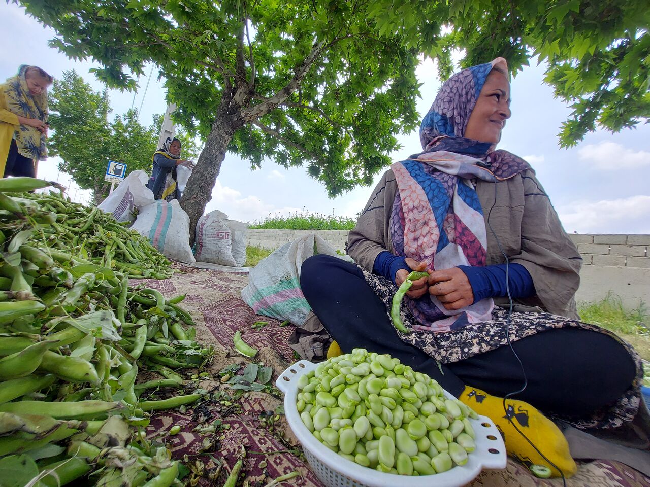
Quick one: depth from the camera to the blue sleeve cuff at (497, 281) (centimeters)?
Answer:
Approximately 72.5 centimeters.
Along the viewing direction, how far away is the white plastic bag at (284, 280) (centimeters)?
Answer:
Approximately 115.5 centimeters.
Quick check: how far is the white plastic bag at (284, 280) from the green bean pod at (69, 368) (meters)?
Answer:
Approximately 0.759 meters.
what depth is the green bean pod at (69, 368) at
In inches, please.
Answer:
Approximately 16.5 inches.
